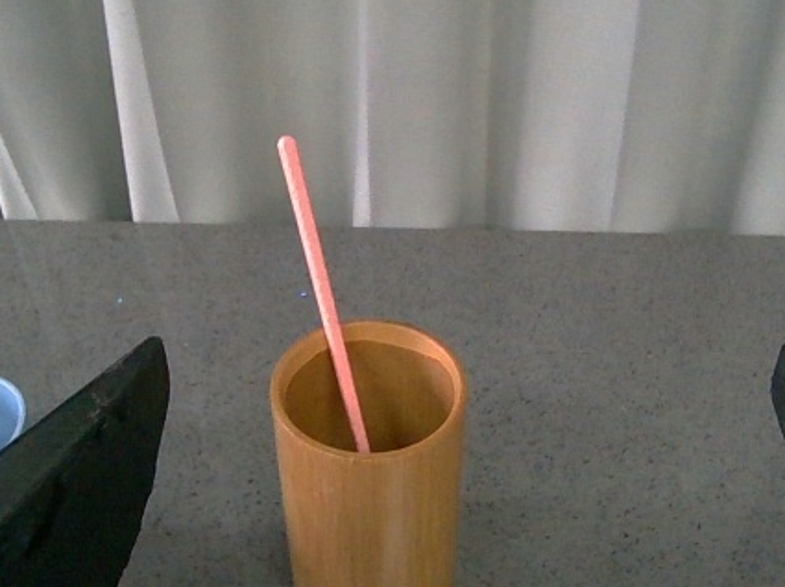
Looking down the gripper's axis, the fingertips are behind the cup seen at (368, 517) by 111 millimetres.
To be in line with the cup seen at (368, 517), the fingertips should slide 19 millimetres left.
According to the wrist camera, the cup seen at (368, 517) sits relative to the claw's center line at 187 millimetres down.
